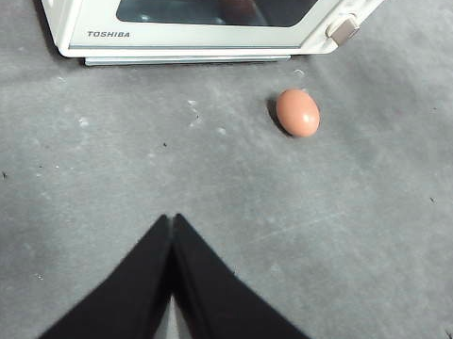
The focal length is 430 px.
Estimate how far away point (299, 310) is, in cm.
36.9
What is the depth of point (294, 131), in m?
0.48
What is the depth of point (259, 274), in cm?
37.4
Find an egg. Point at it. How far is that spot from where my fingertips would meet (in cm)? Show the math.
Where the fingertips would meet: at (175, 225), depth ≈ 12.3 cm
Egg: at (298, 113), depth ≈ 47.6 cm
Forward = object depth - fingertip depth = 47.6 - 12.3 = 35.3 cm
Right of the fingertips ≈ 13.9 cm
Down from the fingertips ≈ -4.0 cm
Total distance = √(forward² + right² + down²) = √(35.3² + 13.9² + (-4.0)²) = 38.1 cm
